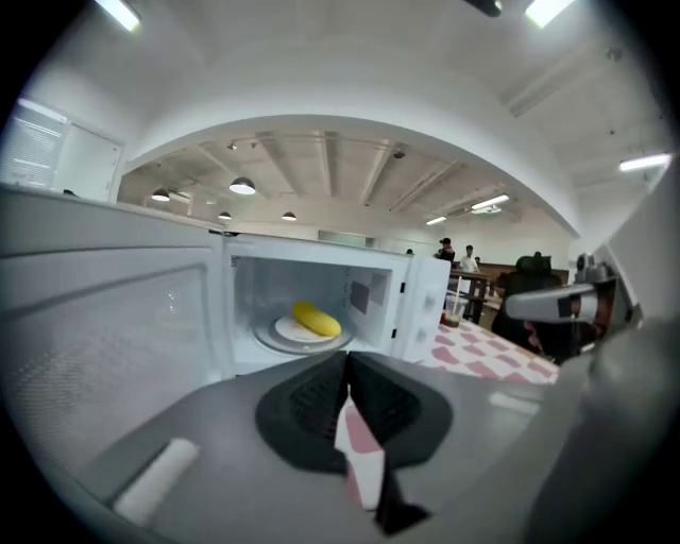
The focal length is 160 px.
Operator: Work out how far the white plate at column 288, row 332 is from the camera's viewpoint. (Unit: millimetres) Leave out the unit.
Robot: 338
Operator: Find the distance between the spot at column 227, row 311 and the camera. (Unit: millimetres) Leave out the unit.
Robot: 210
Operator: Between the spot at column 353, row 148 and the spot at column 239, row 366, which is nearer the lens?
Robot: spot at column 239, row 366
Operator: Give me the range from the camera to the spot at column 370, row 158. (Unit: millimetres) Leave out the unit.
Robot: 3409
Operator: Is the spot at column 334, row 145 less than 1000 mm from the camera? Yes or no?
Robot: no
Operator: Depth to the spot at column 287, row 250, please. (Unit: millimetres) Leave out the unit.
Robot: 231
